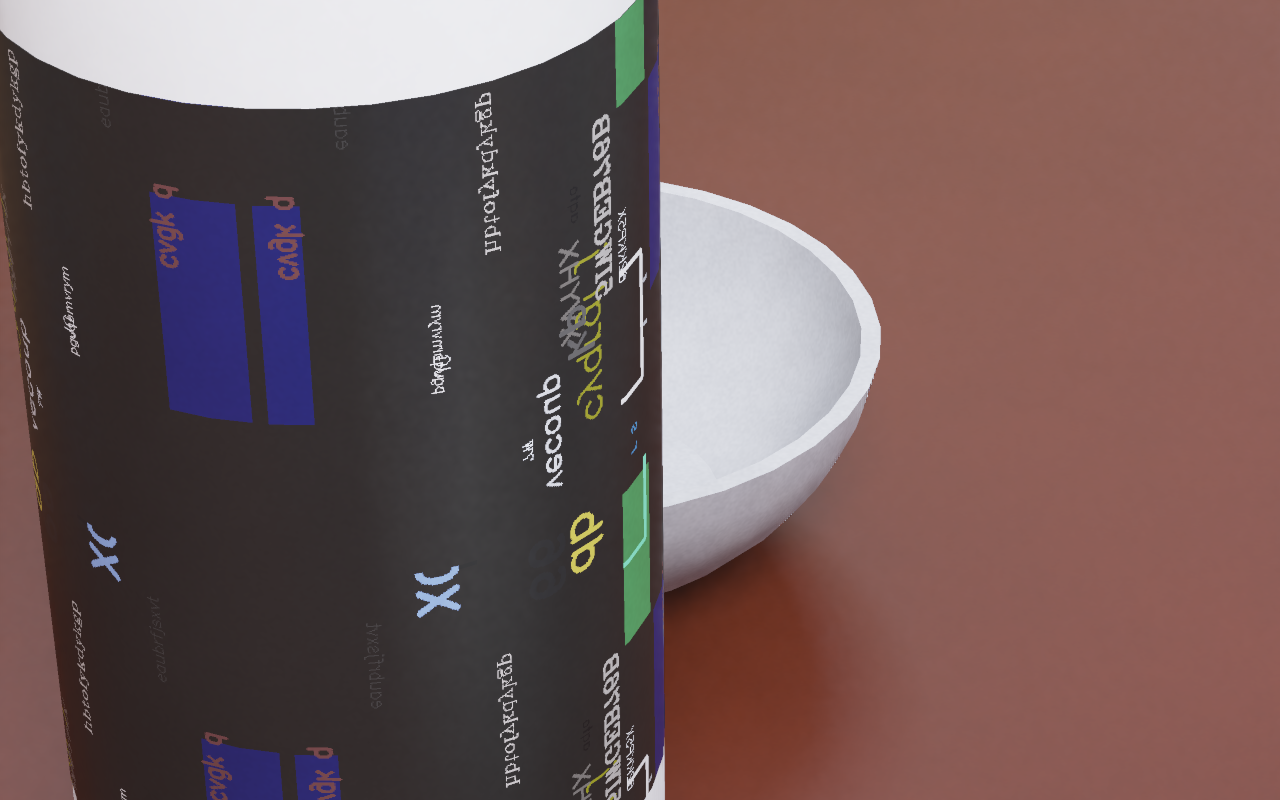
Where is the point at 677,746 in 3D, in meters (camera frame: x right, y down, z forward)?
(0.005, 0.051, 0.522)

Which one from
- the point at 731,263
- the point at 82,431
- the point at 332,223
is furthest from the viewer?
the point at 731,263

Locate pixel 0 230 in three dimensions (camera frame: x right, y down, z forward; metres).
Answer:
(-0.117, -0.031, 0.655)

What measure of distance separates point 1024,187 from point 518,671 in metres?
0.273

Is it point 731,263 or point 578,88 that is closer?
point 578,88

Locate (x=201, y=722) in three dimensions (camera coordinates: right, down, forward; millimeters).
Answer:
(-51, 37, 416)

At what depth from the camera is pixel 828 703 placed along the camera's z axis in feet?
1.742

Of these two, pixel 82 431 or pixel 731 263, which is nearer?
pixel 82 431

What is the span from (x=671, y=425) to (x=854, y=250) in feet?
0.243

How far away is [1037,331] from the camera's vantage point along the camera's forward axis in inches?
24.44

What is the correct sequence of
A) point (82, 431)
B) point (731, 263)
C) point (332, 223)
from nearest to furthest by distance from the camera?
point (332, 223) < point (82, 431) < point (731, 263)

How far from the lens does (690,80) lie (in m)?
0.703

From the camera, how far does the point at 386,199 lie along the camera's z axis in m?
0.376

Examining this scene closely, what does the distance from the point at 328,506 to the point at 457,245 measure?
35 mm

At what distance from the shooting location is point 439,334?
38.7 cm

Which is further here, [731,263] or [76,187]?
[731,263]

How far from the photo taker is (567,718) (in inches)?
16.71

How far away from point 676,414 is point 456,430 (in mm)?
195

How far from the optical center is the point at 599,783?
1.426ft

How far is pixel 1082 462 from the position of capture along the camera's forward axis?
58.5cm

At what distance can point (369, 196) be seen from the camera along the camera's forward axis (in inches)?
14.79

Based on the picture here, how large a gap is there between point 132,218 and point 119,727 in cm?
7.3

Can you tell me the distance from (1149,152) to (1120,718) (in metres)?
0.177
